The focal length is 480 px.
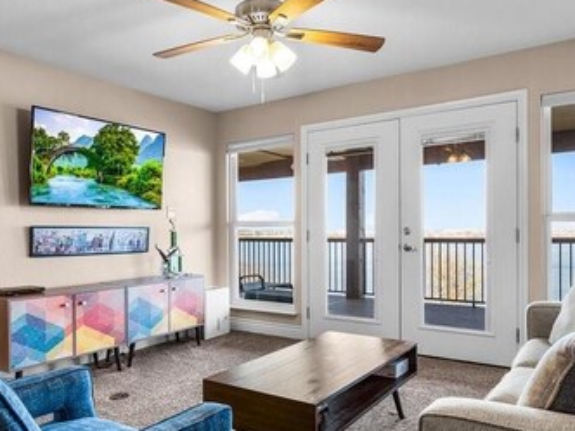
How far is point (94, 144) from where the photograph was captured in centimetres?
399

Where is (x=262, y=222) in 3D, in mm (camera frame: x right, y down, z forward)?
(-271, 82, 5034)

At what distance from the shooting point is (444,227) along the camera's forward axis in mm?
4040

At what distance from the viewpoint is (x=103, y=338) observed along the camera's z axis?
3.59m

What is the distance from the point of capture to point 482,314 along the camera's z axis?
395 centimetres

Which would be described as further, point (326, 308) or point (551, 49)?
point (326, 308)

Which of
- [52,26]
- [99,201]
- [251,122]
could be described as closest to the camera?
[52,26]

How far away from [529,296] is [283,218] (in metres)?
2.35

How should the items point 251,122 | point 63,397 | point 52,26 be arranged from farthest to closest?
point 251,122
point 52,26
point 63,397

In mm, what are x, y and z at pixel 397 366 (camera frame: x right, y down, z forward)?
(606, 838, 2622)

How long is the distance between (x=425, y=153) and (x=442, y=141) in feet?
0.55

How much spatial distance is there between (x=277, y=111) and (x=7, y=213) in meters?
2.65

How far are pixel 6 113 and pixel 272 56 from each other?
225 cm

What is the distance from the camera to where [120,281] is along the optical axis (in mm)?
4154

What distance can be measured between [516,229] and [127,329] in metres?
3.15

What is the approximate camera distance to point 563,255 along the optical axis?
3.63m

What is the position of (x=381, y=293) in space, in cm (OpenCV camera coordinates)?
(84, 71, 427)

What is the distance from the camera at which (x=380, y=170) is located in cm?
430

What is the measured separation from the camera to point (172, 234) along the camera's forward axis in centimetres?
466

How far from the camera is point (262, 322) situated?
4.94 metres

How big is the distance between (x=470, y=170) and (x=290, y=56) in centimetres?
207

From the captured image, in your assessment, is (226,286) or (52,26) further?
(226,286)
